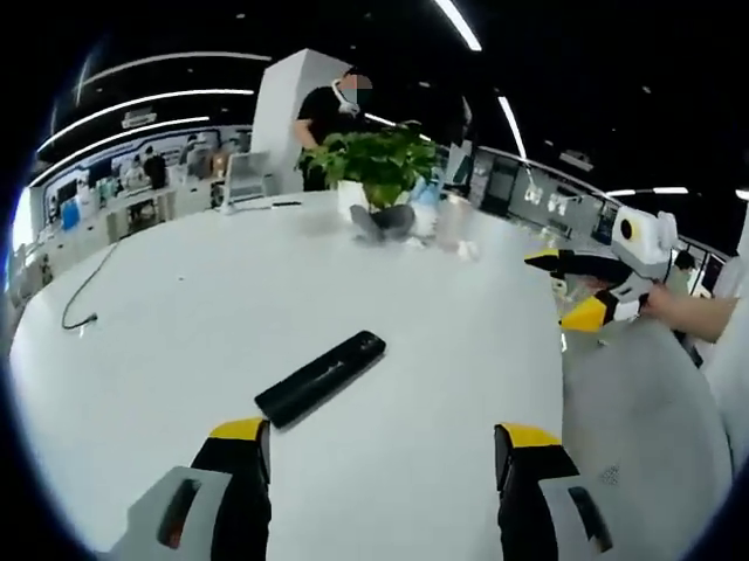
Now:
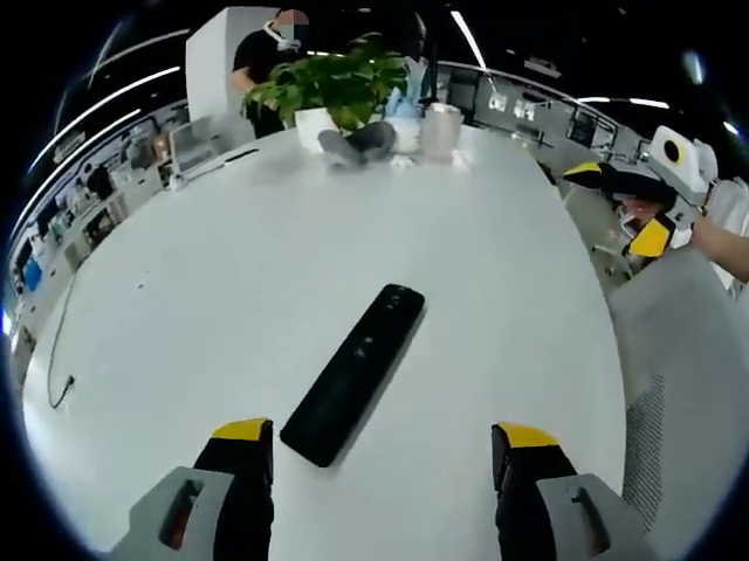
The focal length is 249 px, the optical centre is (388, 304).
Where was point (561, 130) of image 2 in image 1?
[588, 225]
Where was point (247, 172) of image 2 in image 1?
[287, 221]
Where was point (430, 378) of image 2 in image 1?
[371, 400]
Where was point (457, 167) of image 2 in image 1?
[461, 256]
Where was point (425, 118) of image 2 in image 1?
[442, 208]
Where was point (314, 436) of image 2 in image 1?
[275, 408]
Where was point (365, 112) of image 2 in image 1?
[393, 194]
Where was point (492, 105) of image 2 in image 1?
[527, 197]
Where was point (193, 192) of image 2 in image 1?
[237, 222]
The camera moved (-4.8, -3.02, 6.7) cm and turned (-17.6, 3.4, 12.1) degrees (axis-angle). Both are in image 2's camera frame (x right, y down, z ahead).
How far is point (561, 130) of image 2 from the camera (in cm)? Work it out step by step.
Same point in image 1: (588, 225)
Lens distortion: too large to triangulate
Estimated depth ~ 302.7 cm
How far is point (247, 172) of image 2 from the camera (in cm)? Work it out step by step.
Same point in image 1: (287, 221)
Lens distortion: too large to triangulate
Estimated depth ~ 46.9 cm
